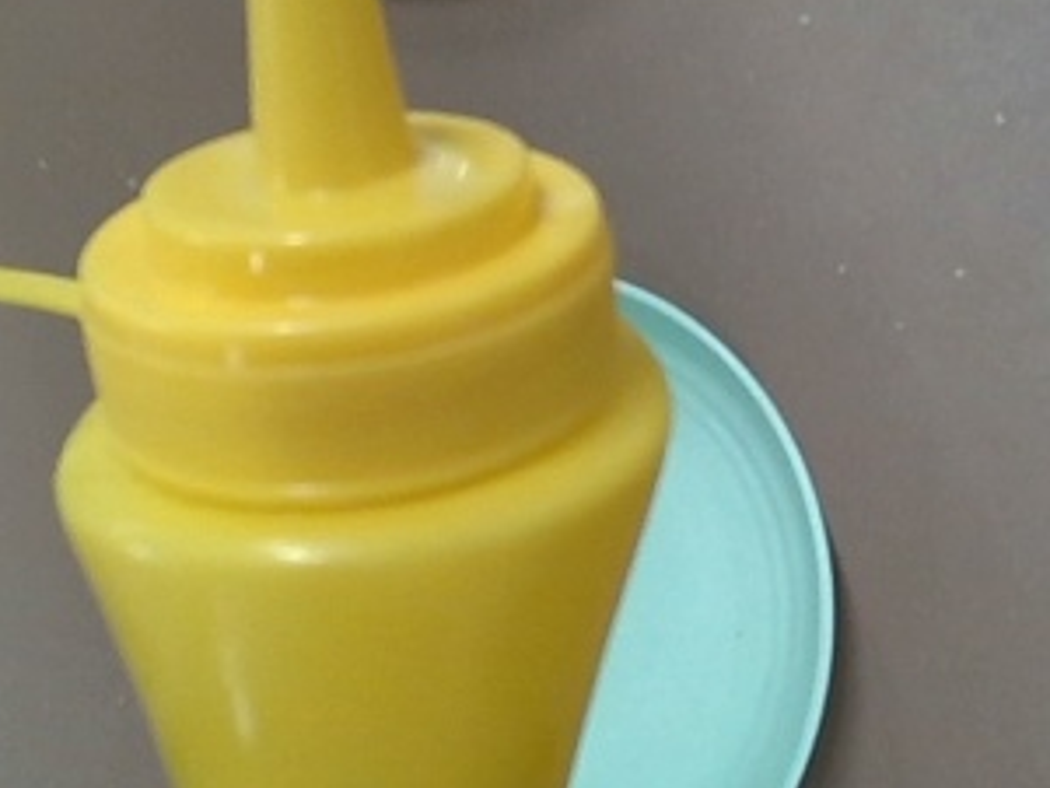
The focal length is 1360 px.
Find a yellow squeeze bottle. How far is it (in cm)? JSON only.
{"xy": [355, 478], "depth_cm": 8.2}
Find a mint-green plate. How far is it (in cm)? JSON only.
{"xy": [719, 653], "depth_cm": 36.3}
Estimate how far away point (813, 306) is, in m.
0.387
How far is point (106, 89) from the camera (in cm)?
52.6
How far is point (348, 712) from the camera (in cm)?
8.5
